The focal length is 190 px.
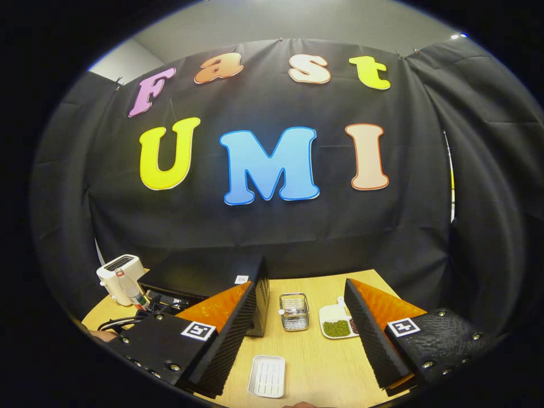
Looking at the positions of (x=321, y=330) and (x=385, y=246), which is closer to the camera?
(x=321, y=330)

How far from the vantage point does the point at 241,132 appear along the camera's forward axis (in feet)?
2.01

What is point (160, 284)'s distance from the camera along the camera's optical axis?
0.35m

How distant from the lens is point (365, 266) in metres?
0.62

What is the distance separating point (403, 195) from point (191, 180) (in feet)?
2.75

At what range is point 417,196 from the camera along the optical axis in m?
0.57

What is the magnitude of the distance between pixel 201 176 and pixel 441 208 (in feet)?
3.32

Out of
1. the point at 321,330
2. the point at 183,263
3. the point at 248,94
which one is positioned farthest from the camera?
the point at 248,94

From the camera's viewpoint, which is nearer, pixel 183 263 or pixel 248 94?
pixel 183 263

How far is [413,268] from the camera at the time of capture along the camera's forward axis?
22.20 inches

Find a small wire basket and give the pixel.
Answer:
[294,310]

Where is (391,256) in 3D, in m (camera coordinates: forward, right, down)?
(0.604, 0.490, 0.253)

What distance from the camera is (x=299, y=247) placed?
641 millimetres

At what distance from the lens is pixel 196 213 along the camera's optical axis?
25.57 inches

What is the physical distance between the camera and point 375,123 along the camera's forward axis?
56.8 centimetres

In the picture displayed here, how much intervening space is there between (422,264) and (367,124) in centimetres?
72.6

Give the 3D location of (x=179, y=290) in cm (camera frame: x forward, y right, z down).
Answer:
(33.8, -22.6, 22.5)

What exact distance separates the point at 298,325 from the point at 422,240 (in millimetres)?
643
